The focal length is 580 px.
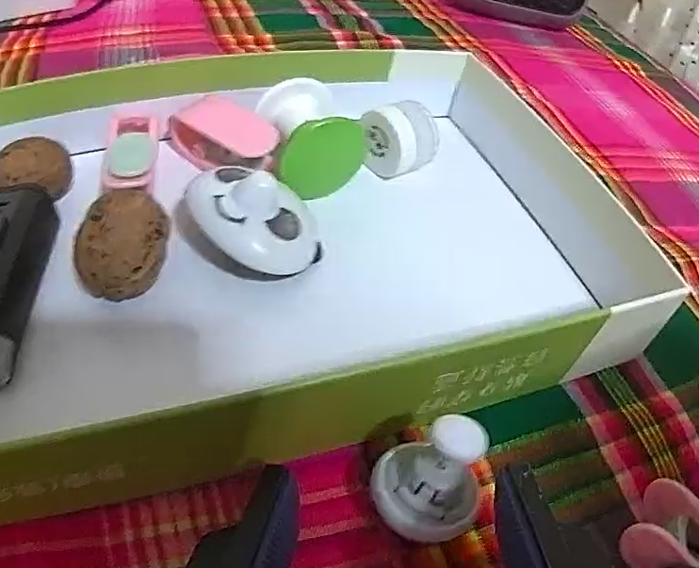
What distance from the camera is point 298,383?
112 millimetres

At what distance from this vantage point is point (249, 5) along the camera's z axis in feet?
1.131

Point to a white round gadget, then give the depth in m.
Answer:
(255, 222), 0.164 m

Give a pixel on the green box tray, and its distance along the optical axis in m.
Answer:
(207,430), 0.111 m

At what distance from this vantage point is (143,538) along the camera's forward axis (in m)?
0.118

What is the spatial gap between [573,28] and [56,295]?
0.444m

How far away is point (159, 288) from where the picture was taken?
0.169m

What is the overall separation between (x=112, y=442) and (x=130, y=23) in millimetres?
289

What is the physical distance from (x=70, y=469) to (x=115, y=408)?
37mm

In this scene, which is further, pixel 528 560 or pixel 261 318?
pixel 261 318

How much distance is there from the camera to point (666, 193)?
260 mm

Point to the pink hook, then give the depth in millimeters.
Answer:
[665,511], 127 millimeters

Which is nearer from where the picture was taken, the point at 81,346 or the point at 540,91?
the point at 81,346

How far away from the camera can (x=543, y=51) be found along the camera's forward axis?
0.366m

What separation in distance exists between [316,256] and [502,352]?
0.075m

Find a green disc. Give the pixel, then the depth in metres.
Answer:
(318, 157), 0.193 metres

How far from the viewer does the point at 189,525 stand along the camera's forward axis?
12.2 cm

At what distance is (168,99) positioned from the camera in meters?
0.204

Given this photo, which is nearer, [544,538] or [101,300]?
[544,538]

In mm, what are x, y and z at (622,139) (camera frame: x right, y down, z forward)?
(149, -83, 290)

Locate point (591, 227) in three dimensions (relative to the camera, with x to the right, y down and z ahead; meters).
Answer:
(0.084, -0.021, 0.190)

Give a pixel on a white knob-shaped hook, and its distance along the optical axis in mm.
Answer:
[427,487], 119 mm
